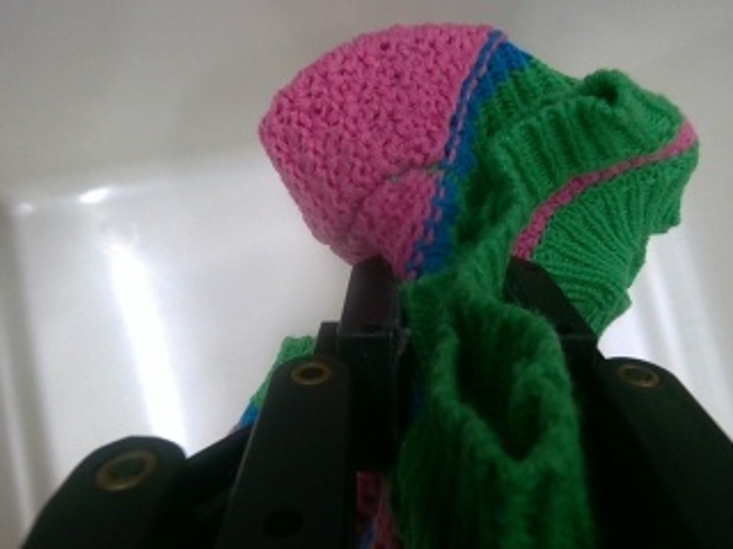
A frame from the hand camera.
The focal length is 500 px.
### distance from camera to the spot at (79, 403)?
6.2 in

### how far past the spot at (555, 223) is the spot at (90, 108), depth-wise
1.6 in

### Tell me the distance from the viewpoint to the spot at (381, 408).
3.0 in

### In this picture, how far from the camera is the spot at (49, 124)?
5.4 in

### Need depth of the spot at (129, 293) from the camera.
6.4 in

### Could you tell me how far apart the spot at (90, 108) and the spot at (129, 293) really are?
2.2 in

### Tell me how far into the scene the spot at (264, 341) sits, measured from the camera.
6.6 in

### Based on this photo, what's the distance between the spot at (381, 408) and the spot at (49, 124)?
4.8 in

